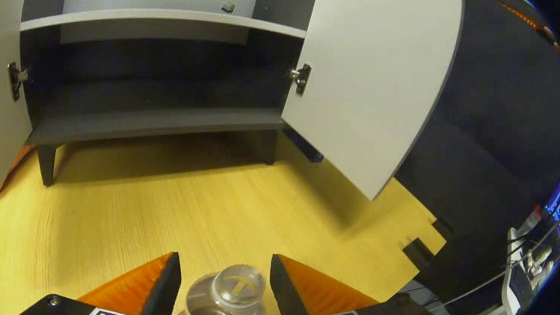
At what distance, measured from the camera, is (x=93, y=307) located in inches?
2.10

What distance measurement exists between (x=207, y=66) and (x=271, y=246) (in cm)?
48.8

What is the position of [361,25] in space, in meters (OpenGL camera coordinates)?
(0.123, 0.201, -0.270)

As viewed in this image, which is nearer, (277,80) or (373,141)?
(373,141)

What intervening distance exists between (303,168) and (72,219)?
449mm

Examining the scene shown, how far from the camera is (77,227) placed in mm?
237

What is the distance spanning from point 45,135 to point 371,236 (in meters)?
0.560

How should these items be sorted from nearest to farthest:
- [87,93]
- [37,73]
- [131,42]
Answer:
[37,73], [87,93], [131,42]

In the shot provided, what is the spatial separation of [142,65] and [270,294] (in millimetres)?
575

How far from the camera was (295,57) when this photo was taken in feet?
1.283

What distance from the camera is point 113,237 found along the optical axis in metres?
0.252

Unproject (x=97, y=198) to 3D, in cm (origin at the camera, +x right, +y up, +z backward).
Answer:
(-28.3, -7.5, -29.1)

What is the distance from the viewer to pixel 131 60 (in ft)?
1.421

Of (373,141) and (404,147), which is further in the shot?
(373,141)

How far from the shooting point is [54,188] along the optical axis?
0.874 feet

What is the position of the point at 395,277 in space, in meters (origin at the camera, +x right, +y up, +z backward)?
(0.211, -0.225, -0.327)

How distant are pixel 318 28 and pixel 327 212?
1.164 ft

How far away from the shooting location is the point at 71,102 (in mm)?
289

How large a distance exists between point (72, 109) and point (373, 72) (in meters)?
0.454

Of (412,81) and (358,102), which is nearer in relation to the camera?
(412,81)

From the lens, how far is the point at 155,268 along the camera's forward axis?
0.357ft

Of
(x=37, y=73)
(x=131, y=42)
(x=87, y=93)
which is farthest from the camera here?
(x=131, y=42)

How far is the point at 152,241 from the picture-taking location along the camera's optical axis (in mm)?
272
